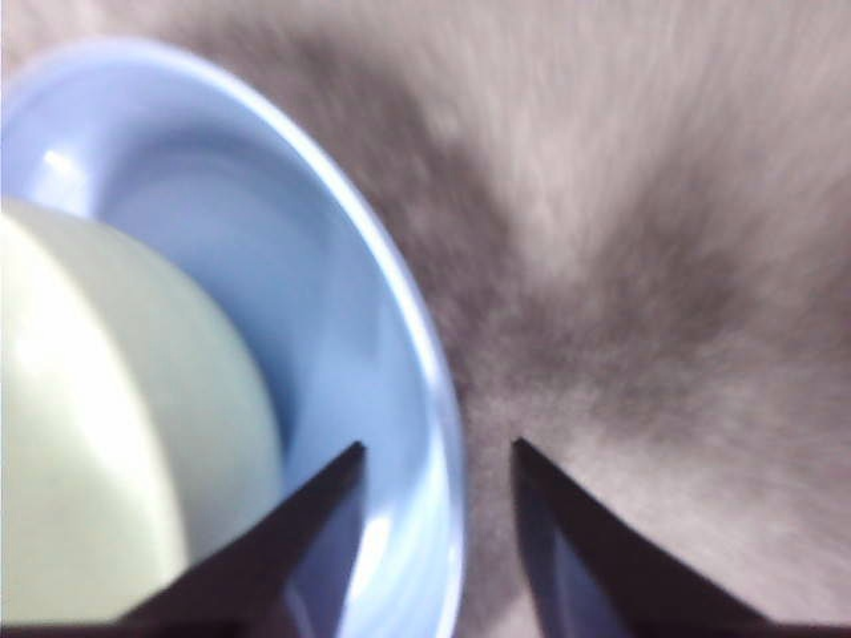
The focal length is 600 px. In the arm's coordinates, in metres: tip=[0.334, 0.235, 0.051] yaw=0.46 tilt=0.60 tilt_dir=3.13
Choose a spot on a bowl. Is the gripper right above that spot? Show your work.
Bowl: pixel (108, 425)
Spot straight below the gripper: (447, 457)
Gap right in the image ≈ -0.045 m
Gap up in the image ≈ 0.011 m
Image right, in the arm's axes = (cos(yaw), sin(yaw)) = (cos(0.46), sin(0.46)) = (0.896, 0.444)
Image up, in the arm's axes = (-sin(yaw), cos(yaw)) = (-0.444, 0.896)
Move = gap right * image right + gap up * image up = -0.045 * (0.896, 0.444) + 0.011 * (-0.444, 0.896) = (-0.045, -0.010) m
Target = tip + move = (0.334, 0.235) + (-0.045, -0.010) = (0.289, 0.225) m
Length of the move = sqrt((-0.045)^2 + (-0.010)^2) = 0.046 m
Lined up (within 0.02 m)? 0.046 >= 0.02, so no
